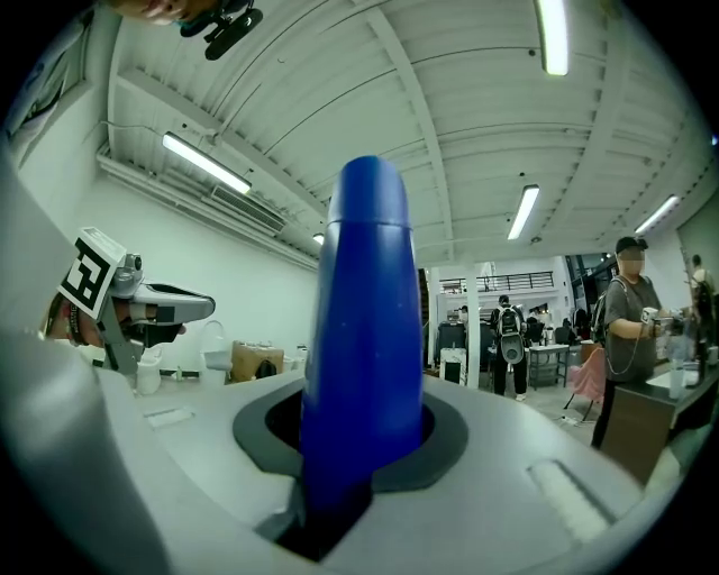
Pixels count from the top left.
Is the spot at pixel <420, 134> further away from the camera than the spot at pixel <210, 293>?
A. Yes
B. No
-> B
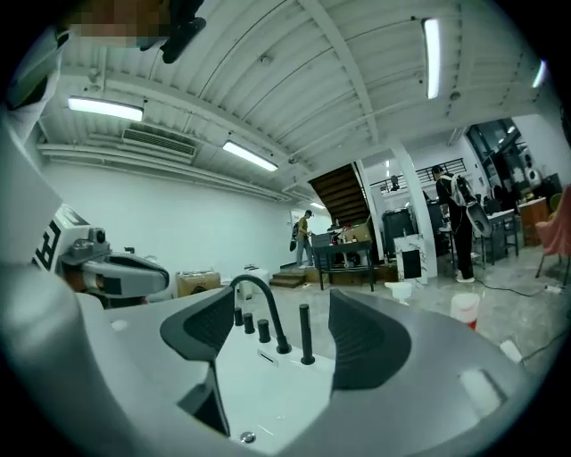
Is the spot at pixel <200, 186> further away from the camera than the spot at pixel <361, 200>?
A. No
B. Yes
-> A
